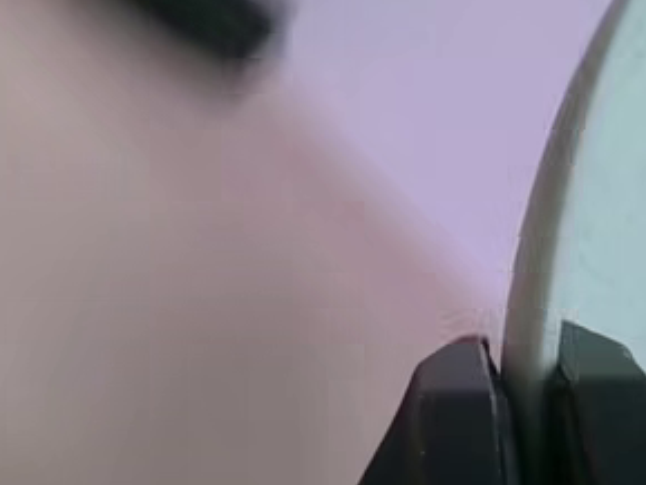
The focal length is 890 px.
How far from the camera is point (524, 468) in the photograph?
76mm

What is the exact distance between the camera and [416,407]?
2.93 inches

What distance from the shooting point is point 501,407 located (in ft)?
0.24

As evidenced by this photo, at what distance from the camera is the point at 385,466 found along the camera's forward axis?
72mm

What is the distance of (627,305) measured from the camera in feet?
0.39

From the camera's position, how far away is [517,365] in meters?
0.08

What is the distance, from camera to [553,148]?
9.0 centimetres

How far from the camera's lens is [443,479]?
67 millimetres

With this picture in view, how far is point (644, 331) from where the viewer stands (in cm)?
11.9
